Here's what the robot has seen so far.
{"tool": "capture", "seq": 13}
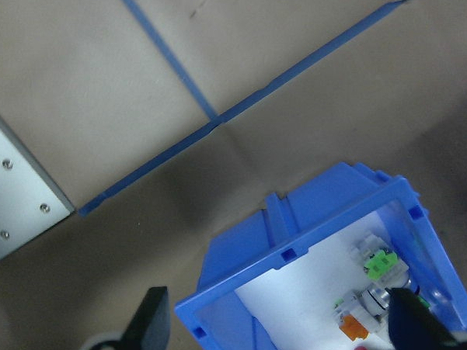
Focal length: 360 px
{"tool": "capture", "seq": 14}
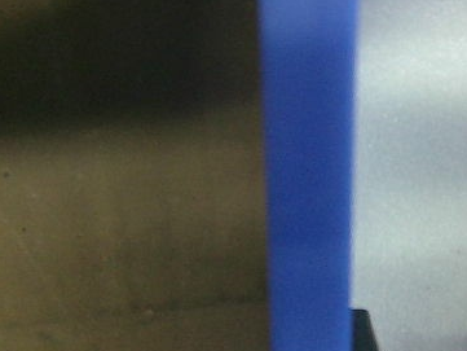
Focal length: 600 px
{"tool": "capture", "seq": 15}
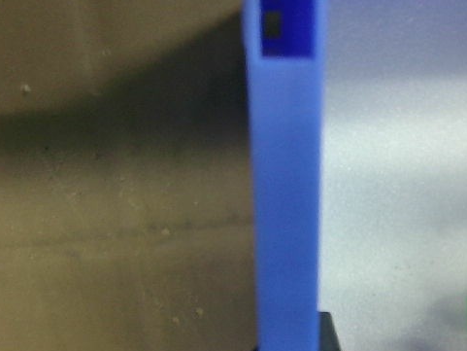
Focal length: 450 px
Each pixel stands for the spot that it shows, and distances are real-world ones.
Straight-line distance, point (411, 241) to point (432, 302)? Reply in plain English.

Roughly 0.038 meters.

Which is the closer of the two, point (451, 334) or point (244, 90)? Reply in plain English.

Point (244, 90) is closest.

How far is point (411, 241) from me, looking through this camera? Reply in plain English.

0.223 meters or so.

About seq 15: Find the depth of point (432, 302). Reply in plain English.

Looks like 0.232 meters.

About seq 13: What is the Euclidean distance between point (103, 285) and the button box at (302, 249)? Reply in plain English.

That's roughly 0.273 meters.

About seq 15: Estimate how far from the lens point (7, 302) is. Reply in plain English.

Estimated at 0.231 meters.

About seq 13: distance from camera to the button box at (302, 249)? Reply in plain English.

It's about 0.268 meters away.

